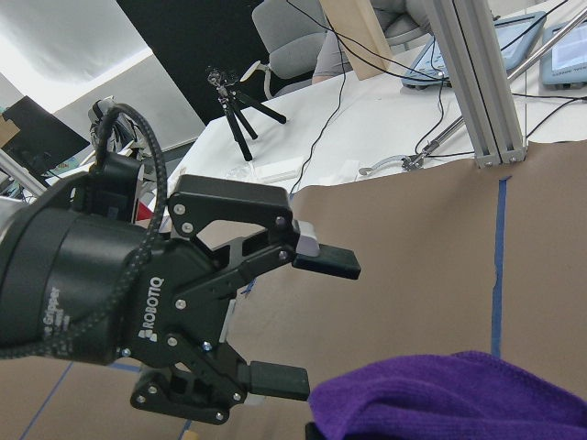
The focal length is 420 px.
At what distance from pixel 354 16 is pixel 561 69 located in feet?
1.90

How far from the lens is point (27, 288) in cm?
20.7

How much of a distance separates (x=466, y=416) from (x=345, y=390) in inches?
2.21

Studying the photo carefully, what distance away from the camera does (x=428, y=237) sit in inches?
23.93

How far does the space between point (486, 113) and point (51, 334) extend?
0.56 meters

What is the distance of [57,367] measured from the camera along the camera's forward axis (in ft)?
2.93

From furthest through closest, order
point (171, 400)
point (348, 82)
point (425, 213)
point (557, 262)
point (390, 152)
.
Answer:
point (348, 82) > point (390, 152) > point (425, 213) > point (557, 262) > point (171, 400)

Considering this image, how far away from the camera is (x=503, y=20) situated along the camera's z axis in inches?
41.45

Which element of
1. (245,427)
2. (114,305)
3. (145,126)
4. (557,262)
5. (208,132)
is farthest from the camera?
(208,132)

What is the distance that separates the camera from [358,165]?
100.2 cm

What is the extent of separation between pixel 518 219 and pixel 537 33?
64.0cm

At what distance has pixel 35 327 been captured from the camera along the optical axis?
0.21 m

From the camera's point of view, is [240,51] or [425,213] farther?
[240,51]

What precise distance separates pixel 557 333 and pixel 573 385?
55 mm

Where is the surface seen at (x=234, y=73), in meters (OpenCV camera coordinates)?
(-0.188, -0.452, 1.323)

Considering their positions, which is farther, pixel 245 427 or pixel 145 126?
pixel 245 427

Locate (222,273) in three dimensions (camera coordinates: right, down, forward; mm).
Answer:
(-40, 31, 238)

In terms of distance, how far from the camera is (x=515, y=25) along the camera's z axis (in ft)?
3.31

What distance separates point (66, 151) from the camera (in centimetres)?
192.1

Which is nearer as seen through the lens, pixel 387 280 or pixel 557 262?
pixel 557 262

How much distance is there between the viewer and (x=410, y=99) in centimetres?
109.2

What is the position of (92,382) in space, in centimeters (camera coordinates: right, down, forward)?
(-37.8, 30.7, 79.1)

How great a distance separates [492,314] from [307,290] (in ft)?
0.90
